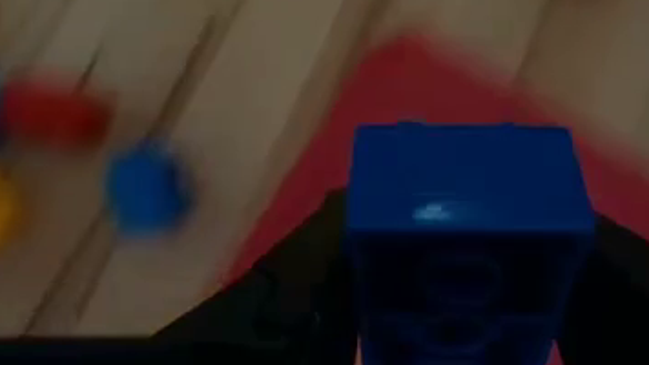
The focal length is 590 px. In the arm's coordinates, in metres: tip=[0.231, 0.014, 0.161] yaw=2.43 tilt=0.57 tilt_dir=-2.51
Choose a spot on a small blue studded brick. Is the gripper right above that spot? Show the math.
Small blue studded brick: pixel (465, 250)
Going straight down, the gripper lands at: (456, 223)
Error right in the picture ≈ -0.005 m
Error up in the picture ≈ -0.005 m
Picture right, in the arm's axes = (cos(yaw), sin(yaw)) = (cos(2.43), sin(2.43)) = (-0.757, 0.653)
Picture up, in the arm's axes = (-sin(yaw), cos(yaw)) = (-0.653, -0.757)
Move = error right · picture right + error up · picture up = -0.005 · (-0.757, 0.653) + (-0.005) · (-0.653, -0.757) = (0.007, 0.001) m
Target = tip + move = (0.231, 0.014) + (0.007, 0.001) = (0.238, 0.015) m
Distance to move = √(0.007² + 0.001²) = 0.007 m
Lined up (within 0.02 m)? 0.007 < 0.02, so yes
